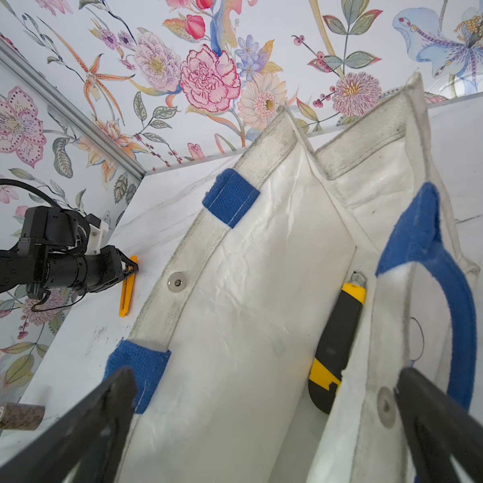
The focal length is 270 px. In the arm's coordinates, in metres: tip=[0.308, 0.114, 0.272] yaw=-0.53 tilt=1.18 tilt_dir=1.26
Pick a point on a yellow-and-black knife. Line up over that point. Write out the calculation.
Yellow-and-black knife: at (336, 337)
Going straight down, the gripper lands at: (338, 416)
Gap right in the picture ≈ -0.028 m
Gap up in the picture ≈ 0.089 m
Picture right, in the arm's axes = (cos(yaw), sin(yaw)) = (cos(-0.53), sin(-0.53)) = (0.863, -0.506)
Picture up, in the arm's axes = (-sin(yaw), cos(yaw)) = (0.506, 0.863)
Move = gap right · picture right + gap up · picture up = -0.028 · (0.863, -0.506) + 0.089 · (0.506, 0.863) = (0.021, 0.091) m
Target = tip + move = (0.308, 0.114) + (0.021, 0.091) = (0.329, 0.205) m
Distance to move = √(0.021² + 0.091²) = 0.093 m
Already lined up (within 0.02 m)? 0.093 ≥ 0.02, so no
